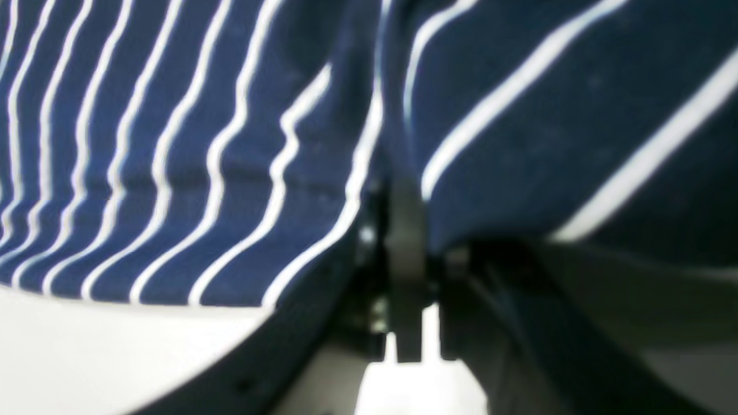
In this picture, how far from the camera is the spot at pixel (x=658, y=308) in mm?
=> Around 96 millimeters.
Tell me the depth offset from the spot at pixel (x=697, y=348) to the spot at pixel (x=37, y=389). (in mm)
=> Looks like 186 millimeters.
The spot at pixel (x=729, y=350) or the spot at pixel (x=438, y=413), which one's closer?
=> The spot at pixel (x=729, y=350), by the look of it.
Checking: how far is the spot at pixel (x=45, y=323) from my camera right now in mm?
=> Its depth is about 273 millimeters.
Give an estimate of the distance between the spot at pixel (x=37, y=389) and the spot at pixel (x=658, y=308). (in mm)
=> approx 330 millimeters
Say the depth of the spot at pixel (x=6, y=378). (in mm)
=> The depth is 303 millimeters.
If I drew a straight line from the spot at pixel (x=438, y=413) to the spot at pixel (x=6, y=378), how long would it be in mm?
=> About 309 millimeters.
